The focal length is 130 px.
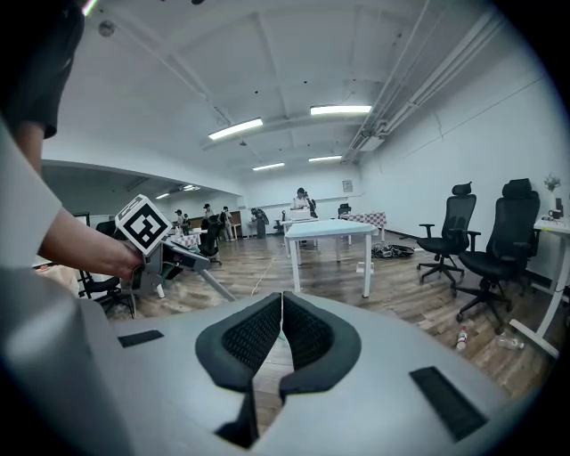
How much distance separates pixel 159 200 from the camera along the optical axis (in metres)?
5.450

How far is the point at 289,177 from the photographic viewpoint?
5711mm

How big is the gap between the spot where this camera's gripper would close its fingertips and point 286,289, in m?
1.644

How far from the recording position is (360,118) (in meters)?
2.776

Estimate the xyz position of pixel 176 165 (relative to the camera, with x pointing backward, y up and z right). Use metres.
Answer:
(-2.674, 1.505, -2.683)

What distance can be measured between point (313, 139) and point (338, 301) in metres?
4.670

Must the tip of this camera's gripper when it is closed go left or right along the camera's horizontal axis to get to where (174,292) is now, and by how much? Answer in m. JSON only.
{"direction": "left", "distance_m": 1.562}

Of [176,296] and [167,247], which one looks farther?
[176,296]

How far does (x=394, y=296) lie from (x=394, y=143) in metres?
3.993

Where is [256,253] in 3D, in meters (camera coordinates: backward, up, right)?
(-3.397, -0.731, -0.698)

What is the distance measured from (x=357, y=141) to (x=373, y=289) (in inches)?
164.87

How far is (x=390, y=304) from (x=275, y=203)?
5433mm

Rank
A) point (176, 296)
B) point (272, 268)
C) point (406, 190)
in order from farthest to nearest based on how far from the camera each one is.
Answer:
point (406, 190) → point (272, 268) → point (176, 296)

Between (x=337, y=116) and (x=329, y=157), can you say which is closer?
(x=337, y=116)

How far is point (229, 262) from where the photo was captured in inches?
110.46

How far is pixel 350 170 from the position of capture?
5321mm

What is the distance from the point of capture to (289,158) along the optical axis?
4806 mm

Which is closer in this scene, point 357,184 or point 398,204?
point 398,204

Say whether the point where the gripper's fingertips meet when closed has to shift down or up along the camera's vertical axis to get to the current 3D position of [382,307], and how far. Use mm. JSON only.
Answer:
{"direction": "down", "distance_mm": 699}

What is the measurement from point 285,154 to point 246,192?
2474 millimetres

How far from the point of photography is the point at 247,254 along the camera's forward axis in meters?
3.389

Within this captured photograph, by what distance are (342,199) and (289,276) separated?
188.07 inches

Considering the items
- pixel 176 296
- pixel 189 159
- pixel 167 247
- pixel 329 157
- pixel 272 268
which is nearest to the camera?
pixel 167 247

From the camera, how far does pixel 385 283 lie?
50.92 inches

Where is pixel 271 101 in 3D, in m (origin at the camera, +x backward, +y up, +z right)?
(-2.430, 2.858, -0.292)

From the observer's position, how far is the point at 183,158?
9.473 ft

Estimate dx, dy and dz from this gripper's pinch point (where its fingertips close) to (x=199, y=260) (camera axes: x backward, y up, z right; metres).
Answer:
(-0.138, -0.019, -0.165)
